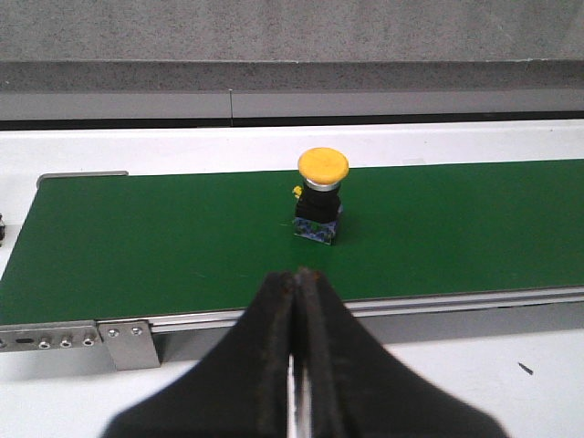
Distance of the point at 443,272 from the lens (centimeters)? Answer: around 35.5 centimeters
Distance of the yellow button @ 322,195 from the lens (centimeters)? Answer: around 33.5 centimeters
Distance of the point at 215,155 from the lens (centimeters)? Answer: around 54.9 centimeters
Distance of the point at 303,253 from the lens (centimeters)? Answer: around 36.2 centimeters
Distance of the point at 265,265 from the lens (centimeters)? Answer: around 35.1 centimeters
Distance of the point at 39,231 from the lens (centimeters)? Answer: around 36.4 centimeters
